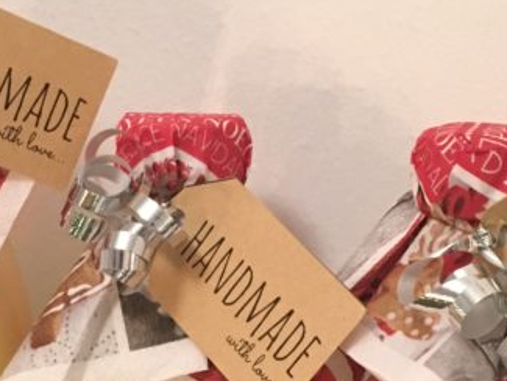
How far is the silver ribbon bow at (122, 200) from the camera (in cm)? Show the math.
Endpoints: (92, 139), (173, 240)
Real size ≈ 3.3 cm
Size in pixels = √((173 − 92)² + (240 − 139)²) = 129 px
Focal length ≈ 1340 px
Distance = focal length × real size / size in pixels = 1340 × 3.3 / 129 = 34.3 cm
